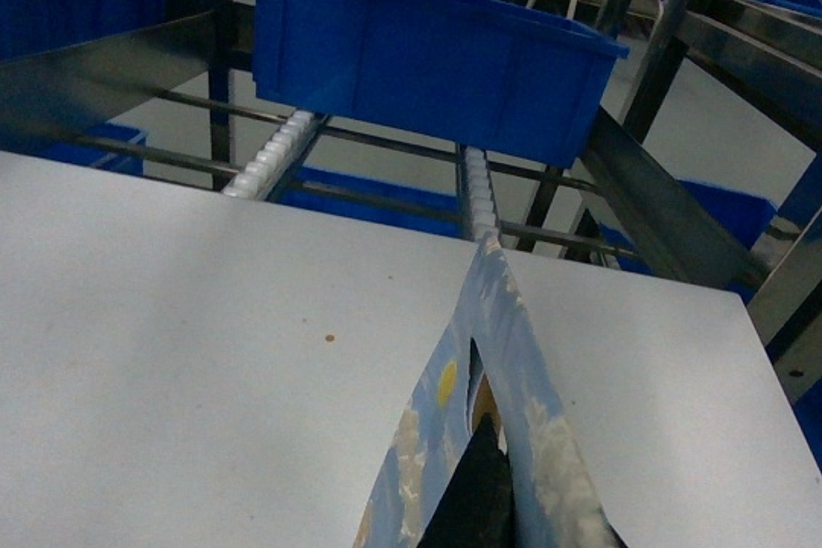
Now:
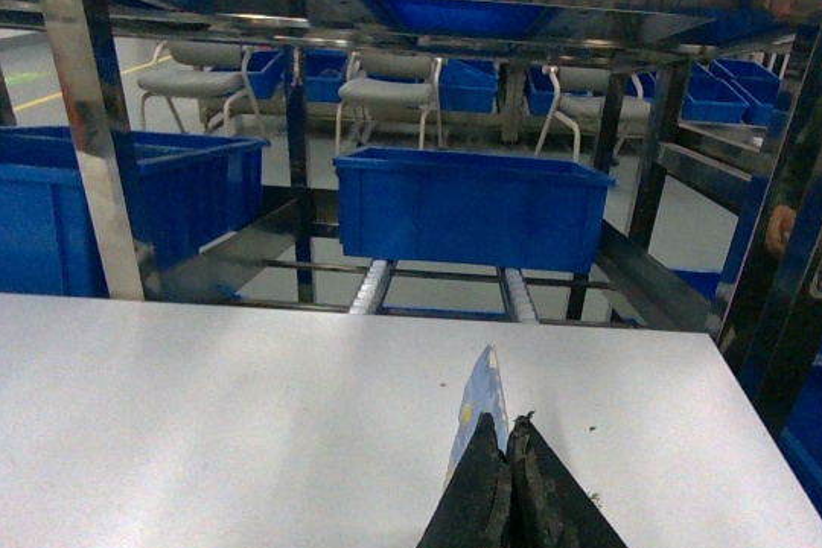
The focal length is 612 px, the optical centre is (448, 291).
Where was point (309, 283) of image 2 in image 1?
[226, 130]
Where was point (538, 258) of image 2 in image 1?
[511, 139]
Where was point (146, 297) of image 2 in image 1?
out of view
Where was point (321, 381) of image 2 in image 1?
[125, 305]
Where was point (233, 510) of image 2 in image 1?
out of view
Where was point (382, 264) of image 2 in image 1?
[306, 117]
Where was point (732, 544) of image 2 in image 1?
out of view
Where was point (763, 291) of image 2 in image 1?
out of view
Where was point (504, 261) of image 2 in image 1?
[468, 136]
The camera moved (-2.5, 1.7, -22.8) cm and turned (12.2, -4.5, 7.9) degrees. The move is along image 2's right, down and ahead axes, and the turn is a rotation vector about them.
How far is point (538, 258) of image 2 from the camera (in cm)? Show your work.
Match in image 1: (511, 139)
Lens distortion: small
Without the rotation = (511, 139) rotated by (-12.2, 4.5, -7.9) degrees = (545, 261)
Parallax in x = 545 - 538 = 7 px, too small to triangulate
Estimated depth ~ 106.9 cm
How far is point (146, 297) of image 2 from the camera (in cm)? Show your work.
Match in image 1: out of view, so can't triangulate
Estimated depth ~ 65.9 cm
